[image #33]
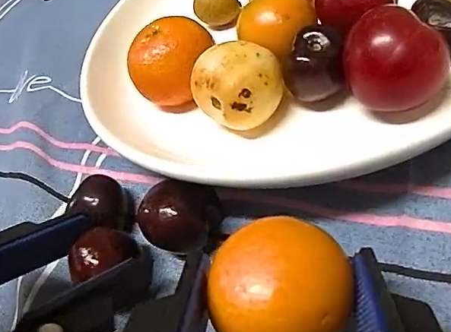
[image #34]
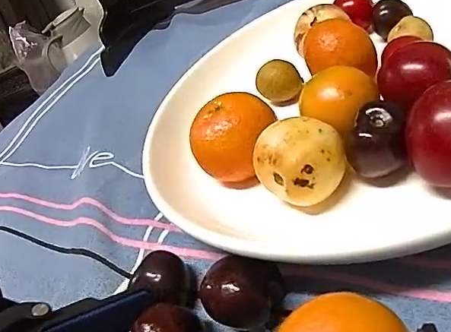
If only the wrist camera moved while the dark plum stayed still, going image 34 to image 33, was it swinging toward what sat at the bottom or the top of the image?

The bottom.

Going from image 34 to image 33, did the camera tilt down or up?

Down.

